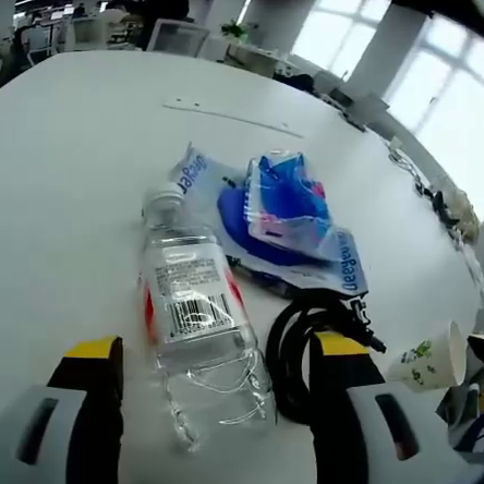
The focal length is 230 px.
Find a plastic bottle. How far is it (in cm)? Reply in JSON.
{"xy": [216, 382], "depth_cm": 13.4}
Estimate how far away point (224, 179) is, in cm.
23.8
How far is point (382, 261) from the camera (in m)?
0.265
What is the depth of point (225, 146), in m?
0.304
